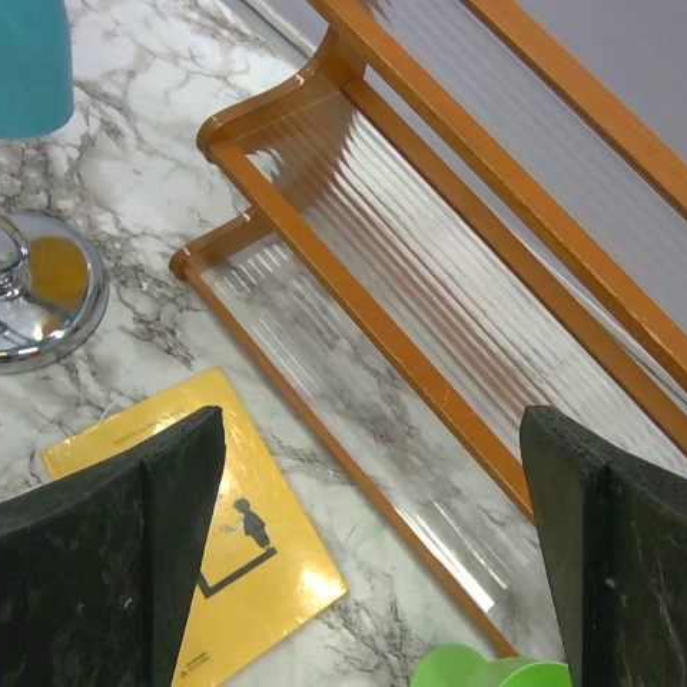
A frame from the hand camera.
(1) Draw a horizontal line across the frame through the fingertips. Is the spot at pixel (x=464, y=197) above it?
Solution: Yep.
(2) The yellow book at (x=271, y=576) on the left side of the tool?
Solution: Yep.
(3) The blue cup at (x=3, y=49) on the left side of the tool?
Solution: Yep.
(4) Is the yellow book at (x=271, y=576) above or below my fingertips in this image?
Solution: Below.
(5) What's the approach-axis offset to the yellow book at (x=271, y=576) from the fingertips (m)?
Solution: Approximately 0.059 meters.
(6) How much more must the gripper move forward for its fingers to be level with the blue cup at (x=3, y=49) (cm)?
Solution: Approximately 21.8 centimeters.
